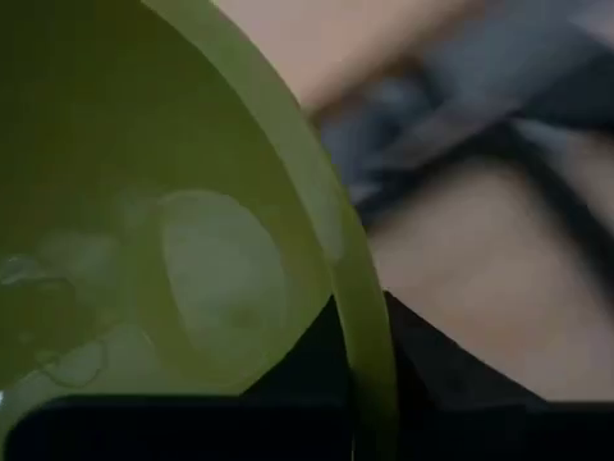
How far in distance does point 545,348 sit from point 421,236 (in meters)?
0.091

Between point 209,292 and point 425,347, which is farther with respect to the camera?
point 209,292

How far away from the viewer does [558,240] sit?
0.206m

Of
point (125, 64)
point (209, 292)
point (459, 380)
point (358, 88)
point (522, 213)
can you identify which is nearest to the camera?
point (459, 380)

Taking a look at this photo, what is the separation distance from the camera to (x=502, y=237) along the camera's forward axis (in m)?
0.224

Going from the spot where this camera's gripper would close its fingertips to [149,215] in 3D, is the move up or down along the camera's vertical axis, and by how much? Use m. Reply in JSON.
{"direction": "up", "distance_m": 0.024}

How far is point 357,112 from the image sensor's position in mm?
303

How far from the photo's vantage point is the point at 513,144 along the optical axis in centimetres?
22.9

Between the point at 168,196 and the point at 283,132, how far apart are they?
3.31 inches

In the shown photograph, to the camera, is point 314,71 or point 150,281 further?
point 314,71

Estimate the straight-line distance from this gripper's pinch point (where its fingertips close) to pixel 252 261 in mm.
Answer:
43

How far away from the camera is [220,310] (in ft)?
0.458

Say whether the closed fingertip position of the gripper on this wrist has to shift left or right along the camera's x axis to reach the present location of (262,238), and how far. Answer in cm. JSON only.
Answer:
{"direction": "left", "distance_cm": 2.9}

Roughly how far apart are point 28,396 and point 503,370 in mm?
202

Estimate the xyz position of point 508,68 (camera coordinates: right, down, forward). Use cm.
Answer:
(11.8, -9.5, 23.8)

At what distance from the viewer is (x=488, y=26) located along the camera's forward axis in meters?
0.251

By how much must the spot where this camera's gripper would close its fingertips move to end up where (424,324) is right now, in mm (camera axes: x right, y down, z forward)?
(8, -1, -27)

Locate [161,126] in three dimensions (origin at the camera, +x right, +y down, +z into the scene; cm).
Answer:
(-4.4, -3.2, 12.9)

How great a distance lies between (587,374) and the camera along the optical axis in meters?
0.180

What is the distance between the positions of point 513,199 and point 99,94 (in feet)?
0.672

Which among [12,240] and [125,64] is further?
[12,240]

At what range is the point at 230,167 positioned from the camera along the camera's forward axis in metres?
0.128

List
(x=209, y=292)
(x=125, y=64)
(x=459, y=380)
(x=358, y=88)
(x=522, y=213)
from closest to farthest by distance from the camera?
1. (x=459, y=380)
2. (x=125, y=64)
3. (x=209, y=292)
4. (x=522, y=213)
5. (x=358, y=88)

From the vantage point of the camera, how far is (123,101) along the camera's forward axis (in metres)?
0.128

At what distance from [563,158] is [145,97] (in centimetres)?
19.6

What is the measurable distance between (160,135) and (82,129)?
27 millimetres

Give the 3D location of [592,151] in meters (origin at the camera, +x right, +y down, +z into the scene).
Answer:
(0.140, -0.039, 0.197)
